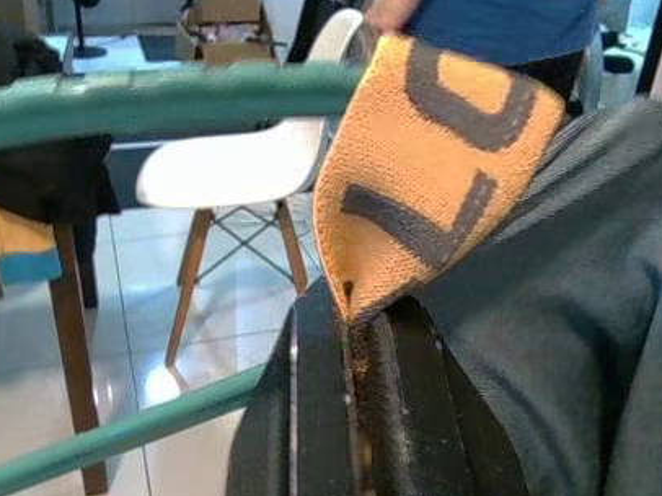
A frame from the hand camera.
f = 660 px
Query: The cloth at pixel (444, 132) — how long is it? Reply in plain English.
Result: I'd guess 3.6 centimetres.
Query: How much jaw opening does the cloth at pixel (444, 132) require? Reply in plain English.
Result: 2.2 centimetres, roughly.
